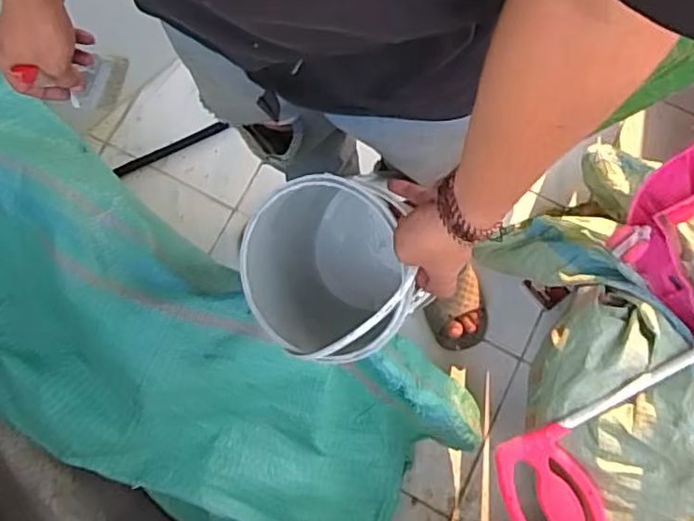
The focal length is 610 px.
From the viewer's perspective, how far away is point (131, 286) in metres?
0.796

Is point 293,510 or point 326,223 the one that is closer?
point 326,223

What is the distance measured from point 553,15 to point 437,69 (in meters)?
0.177

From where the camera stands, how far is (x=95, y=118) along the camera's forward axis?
1.171 m

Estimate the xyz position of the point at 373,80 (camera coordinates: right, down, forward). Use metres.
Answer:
(0.019, -0.134, 0.444)

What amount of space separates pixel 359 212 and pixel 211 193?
1.627 feet

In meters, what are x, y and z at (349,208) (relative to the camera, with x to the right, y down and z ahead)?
(0.003, -0.067, 0.771)

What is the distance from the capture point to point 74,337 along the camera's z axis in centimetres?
84.5

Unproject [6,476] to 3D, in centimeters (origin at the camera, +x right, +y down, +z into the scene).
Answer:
(-53.5, 33.6, 96.6)

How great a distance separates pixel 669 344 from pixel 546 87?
2.475 ft

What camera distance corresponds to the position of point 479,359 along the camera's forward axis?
116.2 cm

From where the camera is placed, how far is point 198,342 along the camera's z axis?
777mm

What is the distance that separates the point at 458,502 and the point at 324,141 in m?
0.701

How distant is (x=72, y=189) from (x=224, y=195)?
0.381 m

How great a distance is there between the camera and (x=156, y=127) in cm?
120.7

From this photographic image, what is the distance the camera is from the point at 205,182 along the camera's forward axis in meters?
1.182

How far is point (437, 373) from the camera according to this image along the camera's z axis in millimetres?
1018

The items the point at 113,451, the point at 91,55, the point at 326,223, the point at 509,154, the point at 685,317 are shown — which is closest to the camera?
the point at 509,154

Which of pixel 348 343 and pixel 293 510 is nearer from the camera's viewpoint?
pixel 348 343

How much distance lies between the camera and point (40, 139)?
0.864 metres

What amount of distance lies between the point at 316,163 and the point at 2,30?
1.347 feet

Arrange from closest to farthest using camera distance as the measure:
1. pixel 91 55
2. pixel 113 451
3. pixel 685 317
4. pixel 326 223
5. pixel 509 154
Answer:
1. pixel 509 154
2. pixel 91 55
3. pixel 326 223
4. pixel 113 451
5. pixel 685 317

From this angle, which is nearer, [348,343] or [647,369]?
[348,343]
